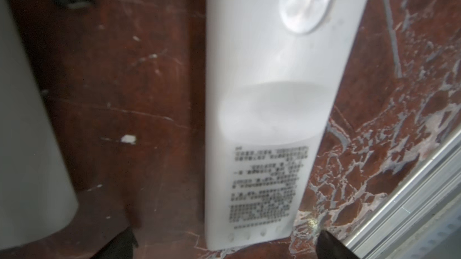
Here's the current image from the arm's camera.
**what's the forward distance to the marble from the fingertips along the tool axis
(in millimetres)**
7 mm

**Does the marble appear on the right-hand side relative to the gripper? Answer yes or no.**
no

